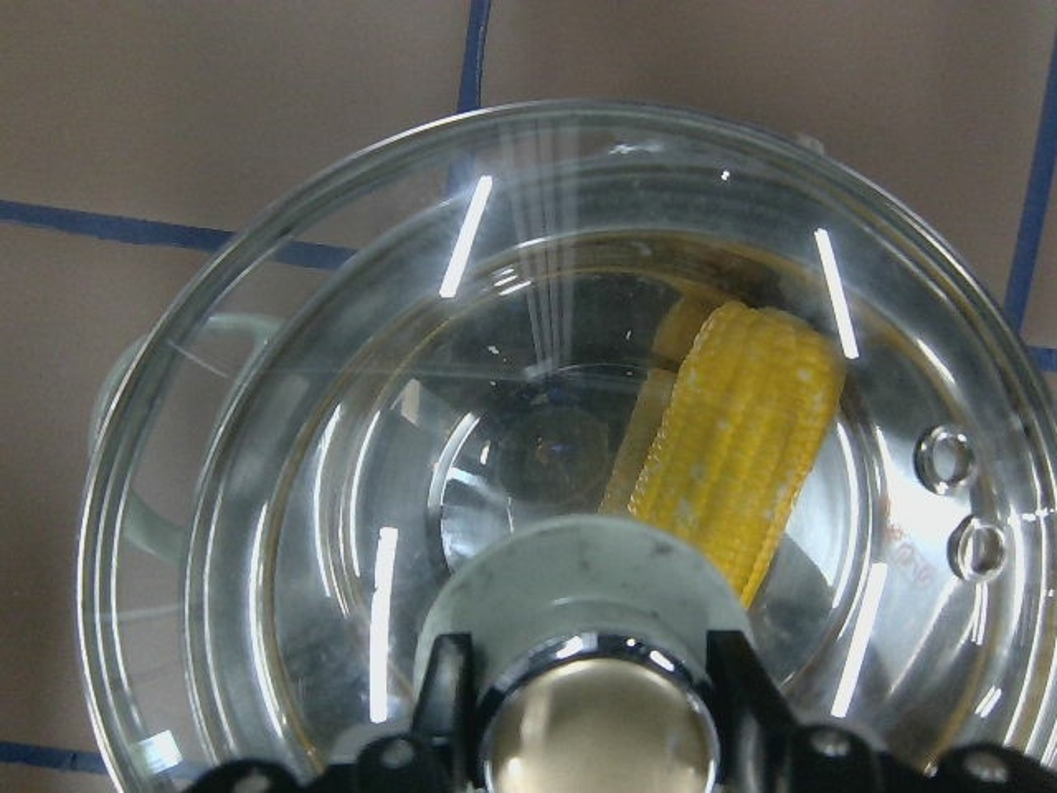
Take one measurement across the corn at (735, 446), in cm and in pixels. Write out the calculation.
Physical size ≈ 4.8 cm
Endpoints: (662, 414), (806, 477)
Size in the image = √((806 − 662)² + (477 − 414)²) = 157 px
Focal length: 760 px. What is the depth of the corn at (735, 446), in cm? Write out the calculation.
Distance = focal length × physical size ÷ size in the image = 760 × 4.8 ÷ 157 = 23.2 cm
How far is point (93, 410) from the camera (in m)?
0.33
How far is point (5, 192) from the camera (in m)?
0.31
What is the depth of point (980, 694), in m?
0.21
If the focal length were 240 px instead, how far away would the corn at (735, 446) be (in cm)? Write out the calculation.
Distance = focal length × physical size ÷ size in the image = 240 × 4.8 ÷ 157 = 7.3 cm
